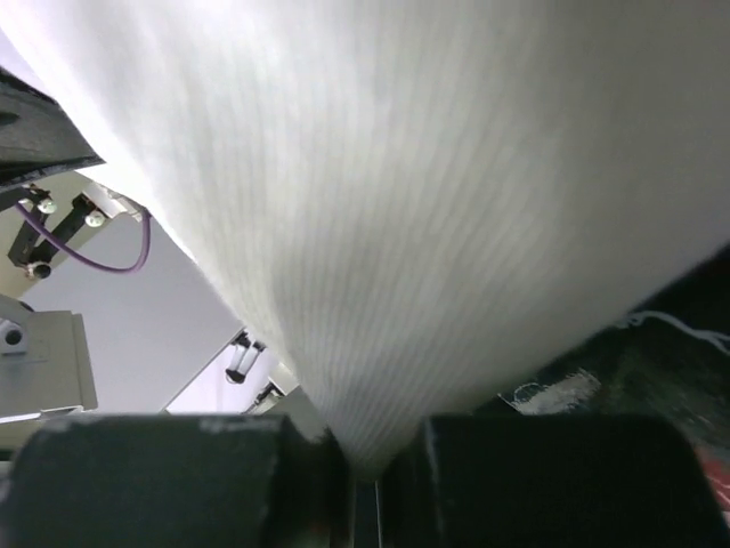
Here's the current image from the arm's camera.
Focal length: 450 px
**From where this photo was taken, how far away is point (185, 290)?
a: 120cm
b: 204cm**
b

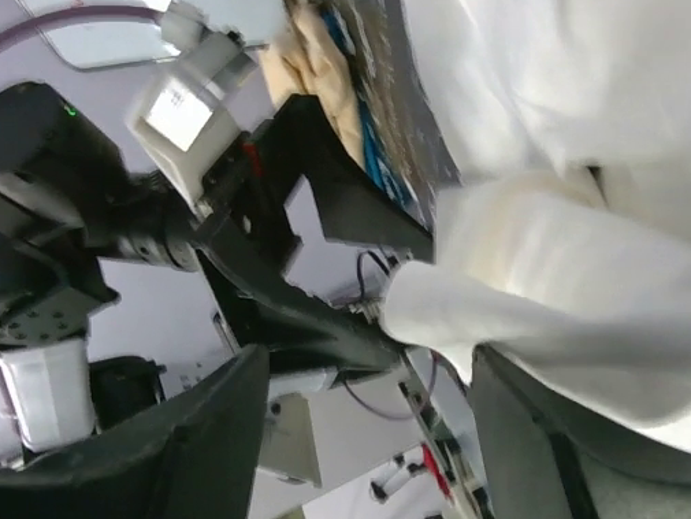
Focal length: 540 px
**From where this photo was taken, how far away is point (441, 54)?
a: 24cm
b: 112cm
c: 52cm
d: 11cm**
a

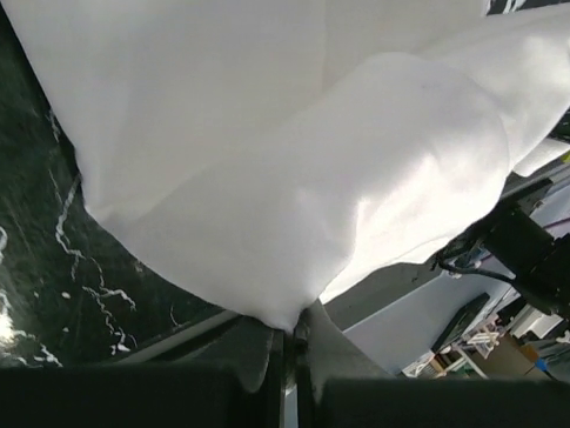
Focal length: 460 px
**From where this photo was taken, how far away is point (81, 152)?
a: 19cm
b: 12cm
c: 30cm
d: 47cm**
a

